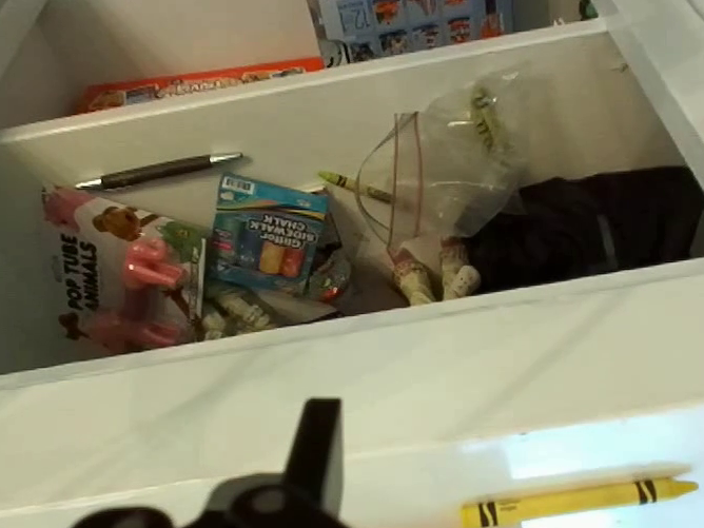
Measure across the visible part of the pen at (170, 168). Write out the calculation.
Physical span ≈ 13.6 cm
Edges: (77, 188), (241, 154)
Span in the image = sqrt((241 - 77)^2 + (188 - 154)^2) = 167 px
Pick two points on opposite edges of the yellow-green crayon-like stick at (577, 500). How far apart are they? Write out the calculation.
Physical span ≈ 8.9 cm
Edges: (462, 517), (697, 483)
Span in the image = sqrt((697 - 462)^2 + (517 - 483)^2) = 237 px
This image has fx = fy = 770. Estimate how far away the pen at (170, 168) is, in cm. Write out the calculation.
Depth = focal length * physical span / span in the image = 770 * 13.6 / 167 = 62.7 cm
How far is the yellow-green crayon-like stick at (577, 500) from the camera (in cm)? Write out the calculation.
Depth = focal length * physical span / span in the image = 770 * 8.9 / 237 = 28.9 cm
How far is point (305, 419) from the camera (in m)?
0.144
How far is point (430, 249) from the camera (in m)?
0.619
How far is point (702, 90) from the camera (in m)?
0.445
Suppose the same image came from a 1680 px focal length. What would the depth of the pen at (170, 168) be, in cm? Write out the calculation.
Depth = focal length * physical span / span in the image = 1680 * 13.6 / 167 = 136.8 cm
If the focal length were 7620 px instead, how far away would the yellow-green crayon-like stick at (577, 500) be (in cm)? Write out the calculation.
Depth = focal length * physical span / span in the image = 7620 * 8.9 / 237 = 286.2 cm
